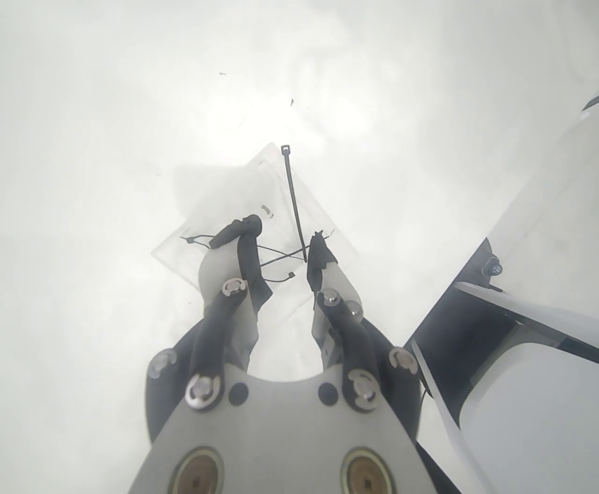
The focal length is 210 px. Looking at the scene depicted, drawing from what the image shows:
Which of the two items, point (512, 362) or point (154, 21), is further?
point (512, 362)

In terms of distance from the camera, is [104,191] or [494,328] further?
[494,328]

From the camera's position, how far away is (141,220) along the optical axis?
0.15 meters

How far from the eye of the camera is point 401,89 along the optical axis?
160 mm

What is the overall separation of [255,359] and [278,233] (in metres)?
0.13

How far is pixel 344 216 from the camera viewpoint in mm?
182

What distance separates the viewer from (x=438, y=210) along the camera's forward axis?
19.6cm

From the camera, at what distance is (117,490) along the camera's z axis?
0.750 feet

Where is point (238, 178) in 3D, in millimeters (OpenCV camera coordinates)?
(-37, -50, 157)

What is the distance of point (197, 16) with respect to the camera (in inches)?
4.95

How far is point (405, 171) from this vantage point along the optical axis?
180mm

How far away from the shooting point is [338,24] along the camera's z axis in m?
0.14

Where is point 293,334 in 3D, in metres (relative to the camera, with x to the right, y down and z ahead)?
(0.005, 0.089, 0.209)

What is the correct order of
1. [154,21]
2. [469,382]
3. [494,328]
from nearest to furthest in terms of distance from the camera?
1. [154,21]
2. [469,382]
3. [494,328]

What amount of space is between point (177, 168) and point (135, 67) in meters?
0.06

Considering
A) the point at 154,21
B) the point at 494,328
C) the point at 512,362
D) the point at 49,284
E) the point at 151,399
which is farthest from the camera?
the point at 494,328

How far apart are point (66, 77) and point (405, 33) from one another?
0.22 meters

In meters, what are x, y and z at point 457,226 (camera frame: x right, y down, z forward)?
(0.166, -0.019, 0.205)

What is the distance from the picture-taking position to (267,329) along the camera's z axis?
20.2cm

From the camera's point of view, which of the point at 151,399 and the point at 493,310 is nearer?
the point at 151,399

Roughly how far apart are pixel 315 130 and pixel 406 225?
0.12 metres

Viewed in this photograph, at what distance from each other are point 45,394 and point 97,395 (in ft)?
0.13

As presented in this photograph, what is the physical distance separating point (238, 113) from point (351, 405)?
0.555ft
